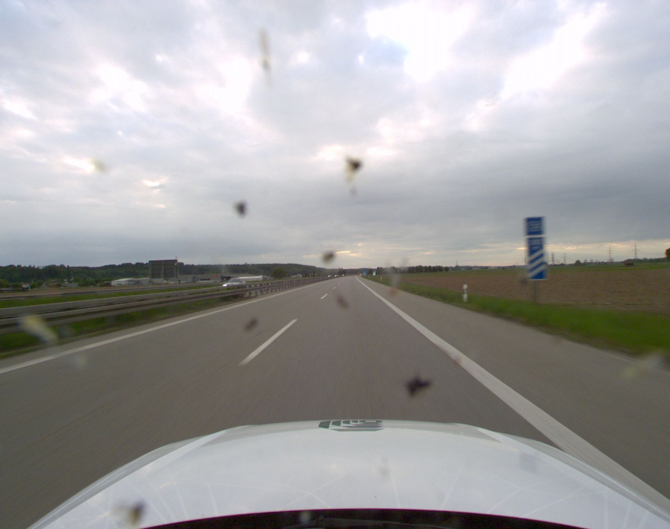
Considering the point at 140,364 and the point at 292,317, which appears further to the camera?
the point at 292,317

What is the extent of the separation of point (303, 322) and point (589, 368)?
8.13 metres

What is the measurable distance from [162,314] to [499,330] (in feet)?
41.3

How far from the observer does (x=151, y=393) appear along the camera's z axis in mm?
5056

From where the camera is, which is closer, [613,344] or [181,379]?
[181,379]

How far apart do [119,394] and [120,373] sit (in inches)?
47.6

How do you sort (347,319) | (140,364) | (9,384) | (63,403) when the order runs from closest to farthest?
(63,403) < (9,384) < (140,364) < (347,319)

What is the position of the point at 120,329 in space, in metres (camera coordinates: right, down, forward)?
(-6.21, 1.88, 11.43)

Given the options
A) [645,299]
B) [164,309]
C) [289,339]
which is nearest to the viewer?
[289,339]

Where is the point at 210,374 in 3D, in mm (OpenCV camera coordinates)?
(-1912, 1677, 6019)

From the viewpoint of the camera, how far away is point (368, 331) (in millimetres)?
10360

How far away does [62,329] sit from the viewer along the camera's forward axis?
10.3 meters

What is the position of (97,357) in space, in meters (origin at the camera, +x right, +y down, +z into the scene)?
(-4.51, 1.76, 7.52)

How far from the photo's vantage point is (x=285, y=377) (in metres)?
5.79

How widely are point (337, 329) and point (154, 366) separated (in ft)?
16.9

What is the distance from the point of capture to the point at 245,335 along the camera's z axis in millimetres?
9947

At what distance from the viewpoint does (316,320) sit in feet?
42.3

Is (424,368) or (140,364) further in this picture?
(140,364)

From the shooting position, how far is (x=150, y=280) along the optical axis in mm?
54025

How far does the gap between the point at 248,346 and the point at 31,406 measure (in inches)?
162

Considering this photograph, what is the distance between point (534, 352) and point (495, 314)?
653 cm

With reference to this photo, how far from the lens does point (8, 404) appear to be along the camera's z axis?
4752 mm

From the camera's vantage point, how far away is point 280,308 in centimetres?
1808
